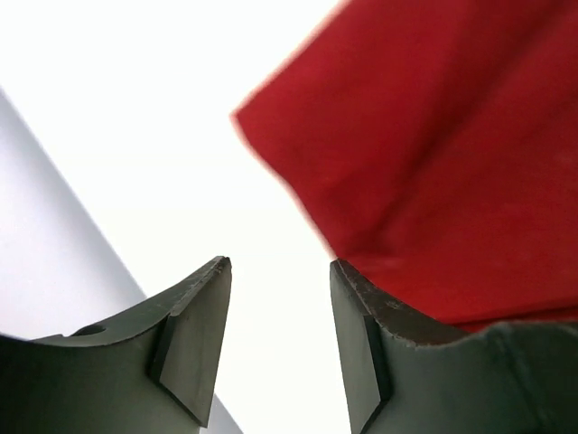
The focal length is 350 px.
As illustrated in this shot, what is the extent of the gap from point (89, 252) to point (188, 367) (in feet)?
1.014

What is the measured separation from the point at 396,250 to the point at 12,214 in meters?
0.333

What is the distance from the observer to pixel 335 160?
18.9 centimetres

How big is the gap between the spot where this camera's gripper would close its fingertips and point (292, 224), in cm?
8.0

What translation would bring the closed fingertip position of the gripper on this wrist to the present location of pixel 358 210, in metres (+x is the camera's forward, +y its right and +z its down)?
(0.042, 0.042, -0.023)

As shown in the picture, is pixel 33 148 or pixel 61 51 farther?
pixel 33 148

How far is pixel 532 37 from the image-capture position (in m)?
0.130

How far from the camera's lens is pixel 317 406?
0.291 m

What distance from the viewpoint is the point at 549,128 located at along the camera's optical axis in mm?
140

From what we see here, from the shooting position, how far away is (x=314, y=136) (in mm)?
188

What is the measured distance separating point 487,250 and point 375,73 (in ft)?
0.331

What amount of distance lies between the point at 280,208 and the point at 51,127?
0.790ft

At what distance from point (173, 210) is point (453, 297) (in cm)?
20.8

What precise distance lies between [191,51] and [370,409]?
0.701ft

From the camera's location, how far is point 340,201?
197 millimetres

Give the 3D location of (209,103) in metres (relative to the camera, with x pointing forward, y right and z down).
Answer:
(0.222, -0.052, -0.074)

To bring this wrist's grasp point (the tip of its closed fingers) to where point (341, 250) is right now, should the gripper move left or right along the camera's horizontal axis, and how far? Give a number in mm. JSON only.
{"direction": "right", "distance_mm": 35}

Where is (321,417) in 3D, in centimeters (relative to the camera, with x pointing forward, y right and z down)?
(29.4, 2.5, 16.3)

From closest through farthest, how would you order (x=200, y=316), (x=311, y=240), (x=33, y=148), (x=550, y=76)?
(x=200, y=316)
(x=550, y=76)
(x=311, y=240)
(x=33, y=148)

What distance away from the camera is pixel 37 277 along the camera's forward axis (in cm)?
31.3

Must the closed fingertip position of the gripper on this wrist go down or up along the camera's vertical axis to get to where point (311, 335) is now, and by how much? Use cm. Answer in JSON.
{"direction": "down", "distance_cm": 6.8}

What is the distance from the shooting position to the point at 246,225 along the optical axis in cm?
24.8

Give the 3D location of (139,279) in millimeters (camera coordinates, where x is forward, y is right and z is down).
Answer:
(346, -150, 57)

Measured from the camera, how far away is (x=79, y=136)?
30.3 centimetres

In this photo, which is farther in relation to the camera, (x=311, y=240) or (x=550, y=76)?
(x=311, y=240)

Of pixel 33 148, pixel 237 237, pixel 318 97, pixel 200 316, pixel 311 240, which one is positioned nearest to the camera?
pixel 200 316
